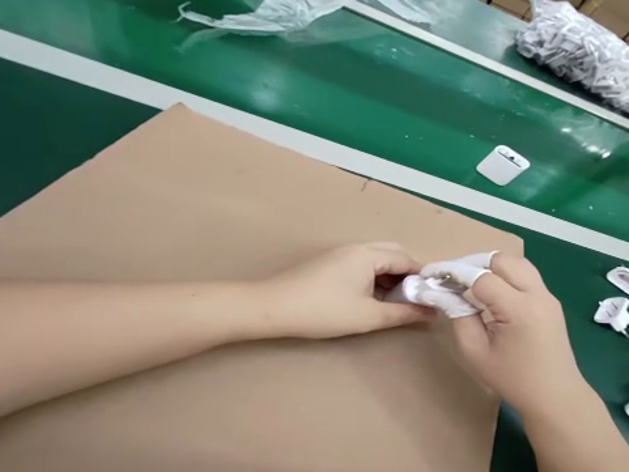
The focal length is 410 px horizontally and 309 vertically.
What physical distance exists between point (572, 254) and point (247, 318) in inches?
14.44

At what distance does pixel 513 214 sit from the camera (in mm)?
420

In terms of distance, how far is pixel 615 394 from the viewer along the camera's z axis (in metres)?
0.32

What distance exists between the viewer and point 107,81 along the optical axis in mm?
409

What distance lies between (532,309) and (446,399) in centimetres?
12.8

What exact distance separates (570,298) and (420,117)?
1.181ft

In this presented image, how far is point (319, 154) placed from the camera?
0.41 meters

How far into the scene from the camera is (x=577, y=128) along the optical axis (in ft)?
2.51

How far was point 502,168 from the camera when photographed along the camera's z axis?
0.44 meters

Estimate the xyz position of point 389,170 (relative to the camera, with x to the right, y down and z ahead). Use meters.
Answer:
(0.079, -0.090, 0.415)

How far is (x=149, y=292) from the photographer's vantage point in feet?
0.79

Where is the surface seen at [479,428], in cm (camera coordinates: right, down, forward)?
(11.9, 18.5, 27.6)

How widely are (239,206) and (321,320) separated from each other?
16.2 cm

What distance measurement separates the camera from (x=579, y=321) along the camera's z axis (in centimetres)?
36.8

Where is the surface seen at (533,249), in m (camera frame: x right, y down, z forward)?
(0.241, 0.021, 0.411)

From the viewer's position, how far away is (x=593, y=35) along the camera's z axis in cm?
64.3

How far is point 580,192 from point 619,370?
321 millimetres

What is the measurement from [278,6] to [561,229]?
20.87 inches
